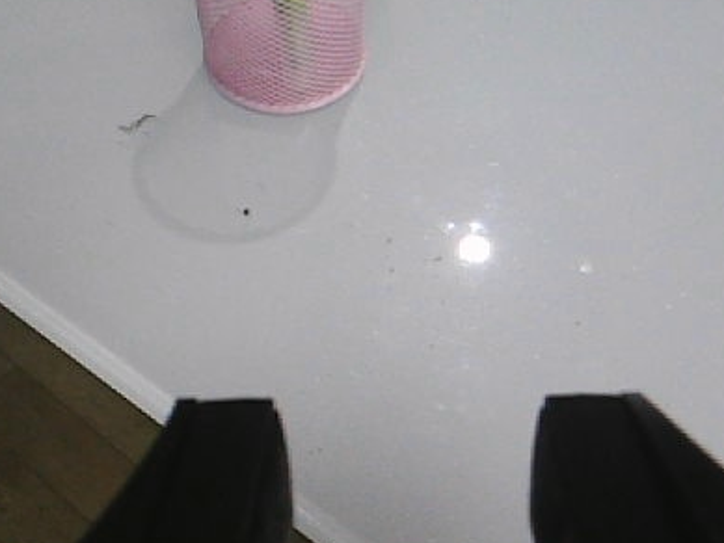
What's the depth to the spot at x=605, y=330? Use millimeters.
380 millimeters
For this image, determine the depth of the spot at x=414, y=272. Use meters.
0.394 meters
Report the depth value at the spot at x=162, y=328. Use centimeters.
38.0 centimeters
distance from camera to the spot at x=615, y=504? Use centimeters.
9.1 centimeters
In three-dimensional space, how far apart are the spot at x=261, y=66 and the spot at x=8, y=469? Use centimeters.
93.1 centimeters
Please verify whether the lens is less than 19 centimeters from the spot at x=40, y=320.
no
